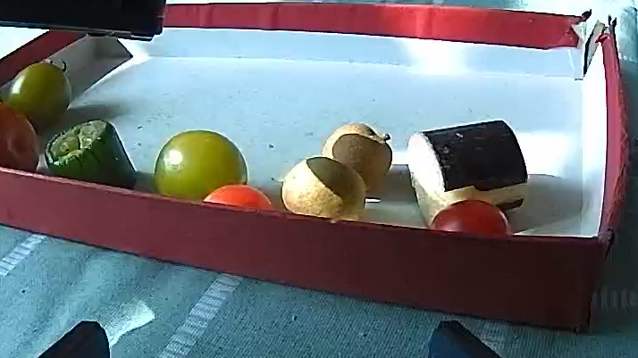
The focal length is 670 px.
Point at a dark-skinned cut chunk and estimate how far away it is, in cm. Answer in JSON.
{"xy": [474, 160], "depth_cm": 22.1}
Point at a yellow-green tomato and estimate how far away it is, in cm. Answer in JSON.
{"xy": [199, 164], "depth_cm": 24.6}
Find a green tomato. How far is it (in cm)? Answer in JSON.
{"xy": [38, 90], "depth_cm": 34.5}
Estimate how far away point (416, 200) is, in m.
0.25
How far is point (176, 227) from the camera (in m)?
0.22
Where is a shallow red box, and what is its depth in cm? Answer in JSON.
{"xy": [367, 258], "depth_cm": 19.7}
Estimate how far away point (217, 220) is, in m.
0.21
